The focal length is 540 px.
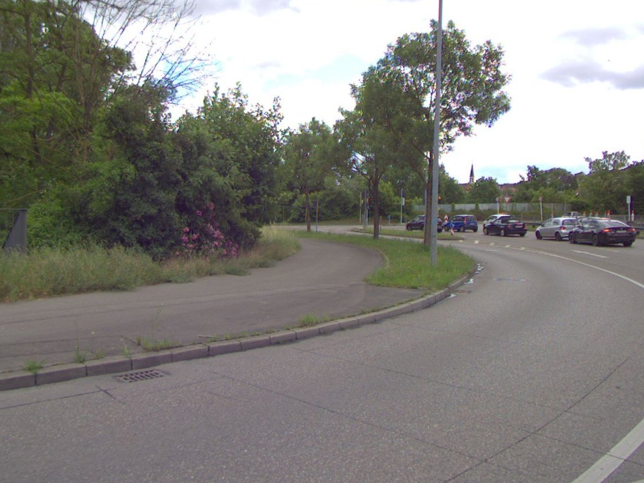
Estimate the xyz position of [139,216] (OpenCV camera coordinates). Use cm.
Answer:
(-454, -59, 1312)

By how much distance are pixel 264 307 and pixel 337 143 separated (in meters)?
24.7

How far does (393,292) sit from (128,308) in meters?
5.36

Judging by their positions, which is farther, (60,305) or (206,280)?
(206,280)

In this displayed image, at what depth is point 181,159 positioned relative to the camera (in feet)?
46.9

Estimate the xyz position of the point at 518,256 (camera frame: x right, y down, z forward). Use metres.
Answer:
(7.79, 0.56, 23.25)

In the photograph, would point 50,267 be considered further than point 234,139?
No

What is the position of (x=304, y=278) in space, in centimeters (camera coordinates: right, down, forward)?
(-42, 80, 1251)

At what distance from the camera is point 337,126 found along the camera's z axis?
30930 millimetres

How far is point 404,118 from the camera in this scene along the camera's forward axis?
22.6 m

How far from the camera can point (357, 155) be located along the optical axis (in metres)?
32.6

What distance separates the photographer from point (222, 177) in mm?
15009

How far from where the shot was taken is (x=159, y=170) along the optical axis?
13.6m

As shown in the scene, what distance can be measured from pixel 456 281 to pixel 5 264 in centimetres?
1048

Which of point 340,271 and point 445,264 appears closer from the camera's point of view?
point 340,271

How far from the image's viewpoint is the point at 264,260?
52.2 ft

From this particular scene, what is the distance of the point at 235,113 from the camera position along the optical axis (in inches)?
706

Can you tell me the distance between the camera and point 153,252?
1341cm

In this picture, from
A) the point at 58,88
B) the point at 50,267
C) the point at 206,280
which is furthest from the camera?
the point at 58,88

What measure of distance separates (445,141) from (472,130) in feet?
14.0

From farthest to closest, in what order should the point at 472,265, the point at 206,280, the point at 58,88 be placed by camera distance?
1. the point at 472,265
2. the point at 58,88
3. the point at 206,280

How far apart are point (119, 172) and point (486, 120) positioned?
17.9m

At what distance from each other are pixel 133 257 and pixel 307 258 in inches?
291
